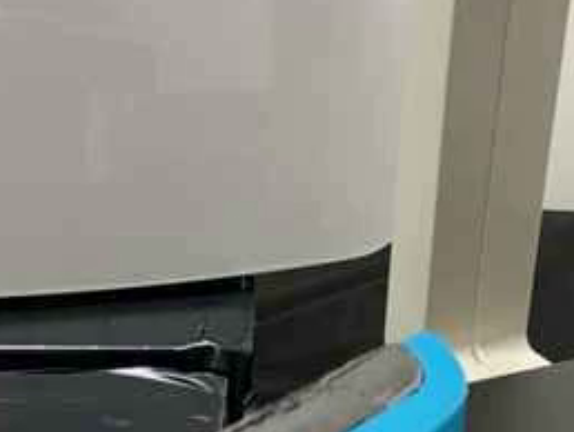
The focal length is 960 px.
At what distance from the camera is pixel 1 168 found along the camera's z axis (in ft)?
1.076

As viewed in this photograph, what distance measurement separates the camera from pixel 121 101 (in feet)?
1.097

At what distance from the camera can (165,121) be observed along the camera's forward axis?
34.1 centimetres

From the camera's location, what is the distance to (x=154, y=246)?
13.83 inches

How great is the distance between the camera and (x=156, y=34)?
329 millimetres

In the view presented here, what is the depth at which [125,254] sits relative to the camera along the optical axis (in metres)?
0.349

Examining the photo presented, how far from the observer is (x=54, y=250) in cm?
34.1

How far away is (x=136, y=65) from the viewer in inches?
13.03

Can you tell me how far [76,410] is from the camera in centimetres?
28.5
